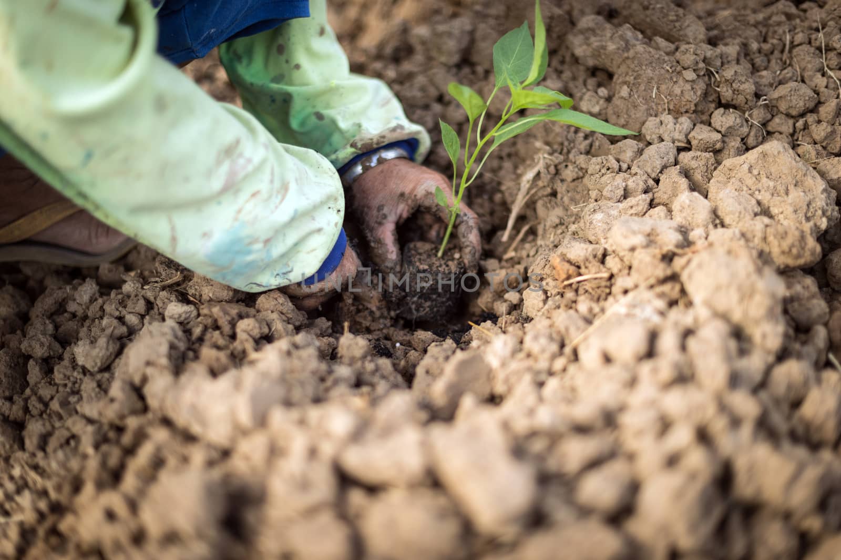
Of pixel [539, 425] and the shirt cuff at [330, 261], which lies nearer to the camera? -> Pixel [539, 425].
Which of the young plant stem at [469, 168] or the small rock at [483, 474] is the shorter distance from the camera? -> The small rock.
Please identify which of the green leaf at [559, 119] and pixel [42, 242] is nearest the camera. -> The green leaf at [559, 119].
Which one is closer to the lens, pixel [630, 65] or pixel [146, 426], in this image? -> Pixel [146, 426].
